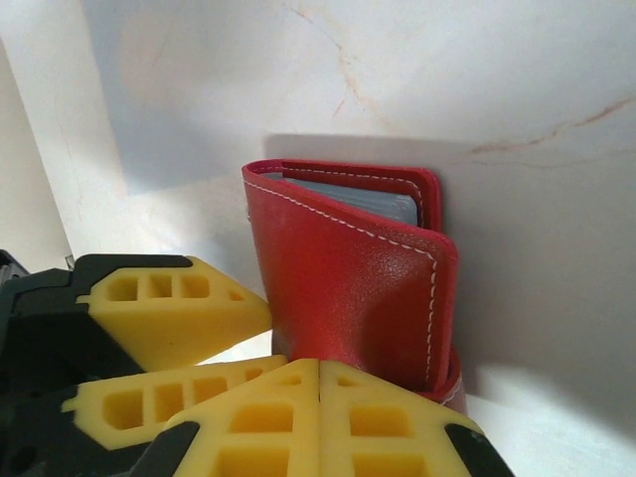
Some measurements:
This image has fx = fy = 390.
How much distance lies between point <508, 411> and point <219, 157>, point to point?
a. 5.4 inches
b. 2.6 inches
a
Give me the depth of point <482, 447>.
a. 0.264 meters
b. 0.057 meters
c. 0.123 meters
b
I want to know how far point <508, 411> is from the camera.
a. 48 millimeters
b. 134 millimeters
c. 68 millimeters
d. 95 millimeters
d
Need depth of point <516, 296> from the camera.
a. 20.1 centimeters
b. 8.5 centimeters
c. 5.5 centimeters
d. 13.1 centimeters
b
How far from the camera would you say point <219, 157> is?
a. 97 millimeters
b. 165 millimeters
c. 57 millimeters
b
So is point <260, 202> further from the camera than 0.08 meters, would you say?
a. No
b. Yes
b
